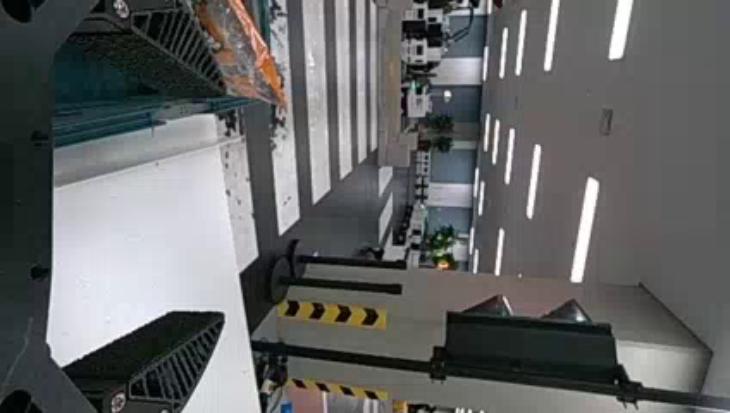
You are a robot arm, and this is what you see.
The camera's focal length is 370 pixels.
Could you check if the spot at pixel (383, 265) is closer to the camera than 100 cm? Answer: nope
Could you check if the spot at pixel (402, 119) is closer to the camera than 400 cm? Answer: nope
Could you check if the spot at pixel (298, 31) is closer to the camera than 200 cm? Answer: nope
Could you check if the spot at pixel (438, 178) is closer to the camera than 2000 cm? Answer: yep
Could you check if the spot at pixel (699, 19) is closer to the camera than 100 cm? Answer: nope
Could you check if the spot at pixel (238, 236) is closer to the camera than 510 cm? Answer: yep
